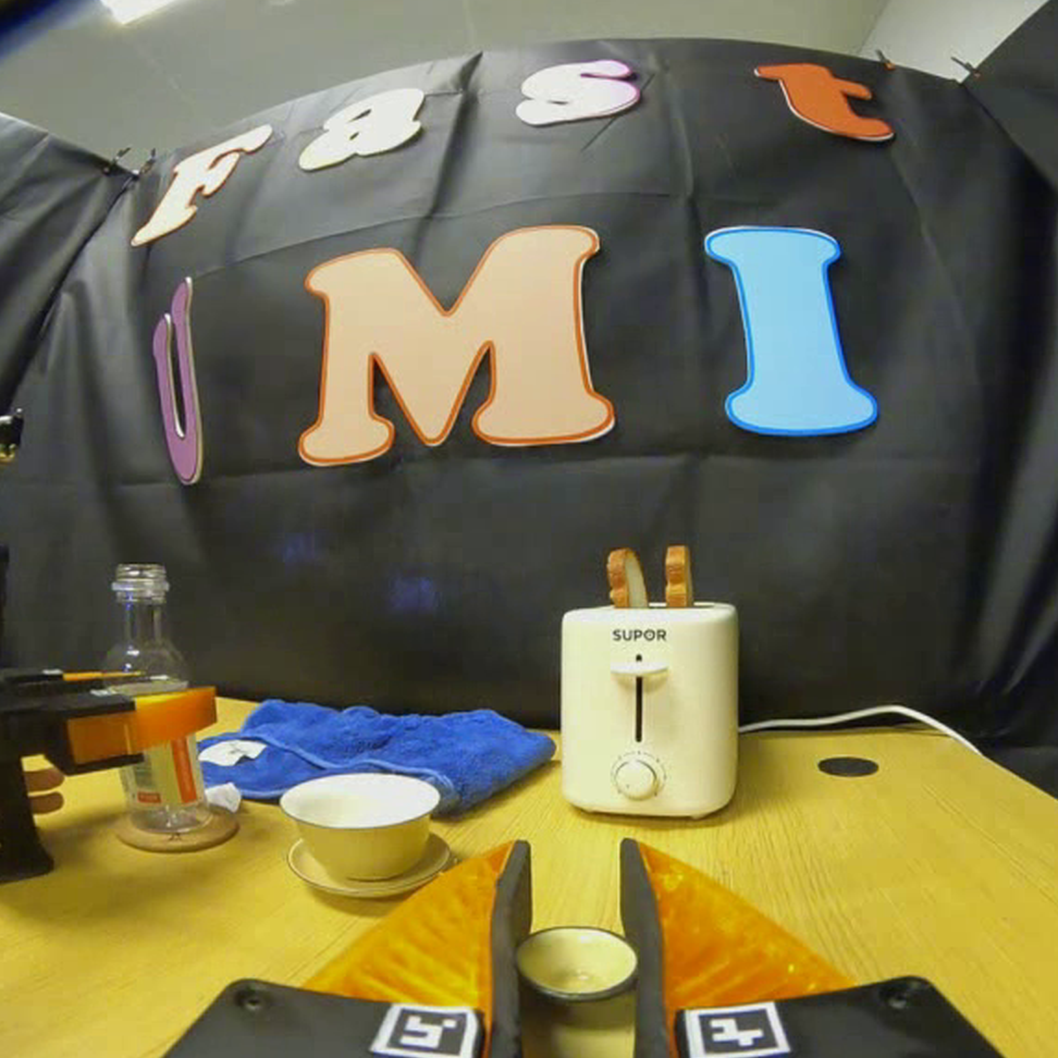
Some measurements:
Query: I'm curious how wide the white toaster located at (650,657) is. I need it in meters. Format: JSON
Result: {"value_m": 0.129}
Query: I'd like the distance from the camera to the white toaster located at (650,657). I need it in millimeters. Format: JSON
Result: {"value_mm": 399}
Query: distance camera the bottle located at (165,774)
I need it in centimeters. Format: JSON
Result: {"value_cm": 30.6}
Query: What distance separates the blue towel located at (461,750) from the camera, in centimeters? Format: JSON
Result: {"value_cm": 46.5}
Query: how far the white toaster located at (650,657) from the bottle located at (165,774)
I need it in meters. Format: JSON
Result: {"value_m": 0.352}
